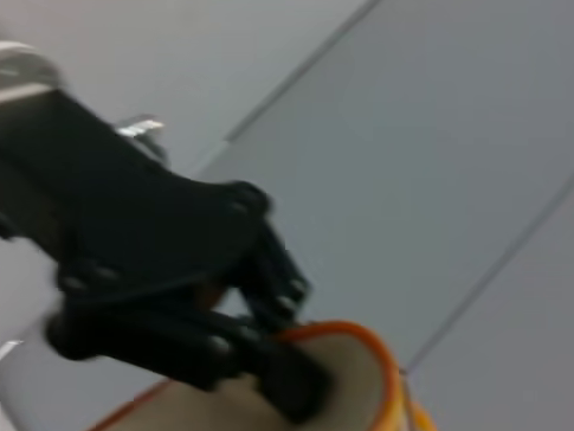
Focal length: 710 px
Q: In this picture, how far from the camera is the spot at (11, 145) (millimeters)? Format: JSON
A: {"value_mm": 226}
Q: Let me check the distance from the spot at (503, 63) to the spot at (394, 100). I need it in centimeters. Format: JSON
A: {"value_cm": 12.5}
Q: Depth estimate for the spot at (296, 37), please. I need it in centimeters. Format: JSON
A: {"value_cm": 90.7}
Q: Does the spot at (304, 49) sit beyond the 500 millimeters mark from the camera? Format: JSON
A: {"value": true}
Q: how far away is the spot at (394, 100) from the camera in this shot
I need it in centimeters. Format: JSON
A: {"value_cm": 83.6}
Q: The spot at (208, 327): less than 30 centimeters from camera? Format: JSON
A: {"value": true}
